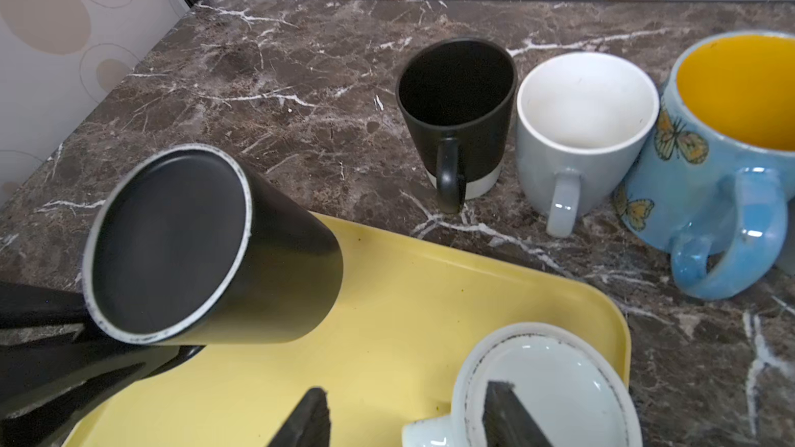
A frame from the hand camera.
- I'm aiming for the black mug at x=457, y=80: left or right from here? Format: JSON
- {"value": "right"}
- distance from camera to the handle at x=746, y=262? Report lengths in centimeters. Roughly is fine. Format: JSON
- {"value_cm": 16}
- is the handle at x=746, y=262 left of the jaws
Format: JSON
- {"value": false}
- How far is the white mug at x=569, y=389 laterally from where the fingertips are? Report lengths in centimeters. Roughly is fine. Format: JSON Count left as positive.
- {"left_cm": -8}
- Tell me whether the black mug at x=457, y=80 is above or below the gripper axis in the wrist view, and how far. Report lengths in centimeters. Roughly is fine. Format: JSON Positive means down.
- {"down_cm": -5}
